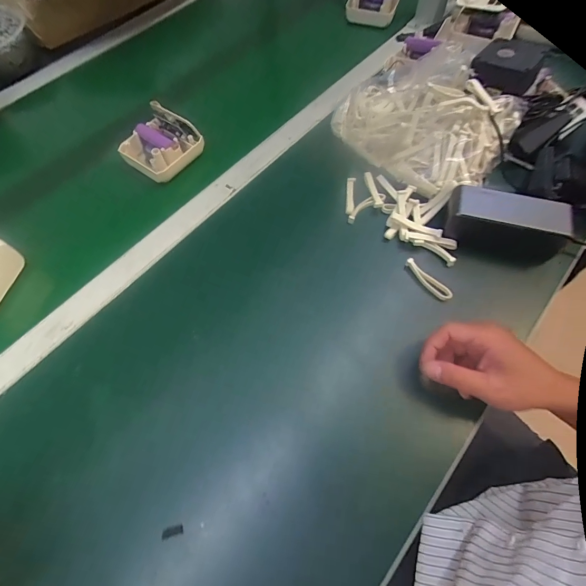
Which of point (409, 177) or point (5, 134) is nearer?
point (409, 177)

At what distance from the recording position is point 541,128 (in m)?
0.481

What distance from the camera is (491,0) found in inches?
22.28

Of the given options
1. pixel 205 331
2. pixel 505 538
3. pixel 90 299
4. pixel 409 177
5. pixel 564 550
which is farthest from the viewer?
pixel 205 331

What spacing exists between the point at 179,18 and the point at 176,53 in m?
0.110

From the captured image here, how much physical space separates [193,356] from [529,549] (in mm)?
500

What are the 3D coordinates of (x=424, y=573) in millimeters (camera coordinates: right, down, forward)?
(148, 315, 396)

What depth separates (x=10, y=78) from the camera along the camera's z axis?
24.80 inches

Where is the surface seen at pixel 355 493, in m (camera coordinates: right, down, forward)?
(0.114, 0.367, 0.645)

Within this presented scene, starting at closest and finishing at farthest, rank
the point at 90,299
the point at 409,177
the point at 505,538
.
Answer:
the point at 505,538 < the point at 90,299 < the point at 409,177

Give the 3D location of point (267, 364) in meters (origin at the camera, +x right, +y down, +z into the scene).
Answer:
(-0.046, 0.130, 0.644)

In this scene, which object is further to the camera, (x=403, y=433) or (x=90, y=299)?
(x=403, y=433)

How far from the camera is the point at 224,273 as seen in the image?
56.3cm

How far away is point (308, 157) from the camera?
0.518 meters

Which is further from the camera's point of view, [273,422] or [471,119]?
[273,422]

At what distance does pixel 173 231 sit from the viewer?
1.533 ft

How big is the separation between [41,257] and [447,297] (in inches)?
26.20

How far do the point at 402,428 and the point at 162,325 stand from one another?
46.5 centimetres

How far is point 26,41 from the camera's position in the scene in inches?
23.91

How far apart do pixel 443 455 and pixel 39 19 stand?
1.025 meters

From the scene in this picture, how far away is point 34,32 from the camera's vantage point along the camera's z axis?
2.057 feet

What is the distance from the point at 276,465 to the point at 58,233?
0.567 meters

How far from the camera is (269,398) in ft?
2.143
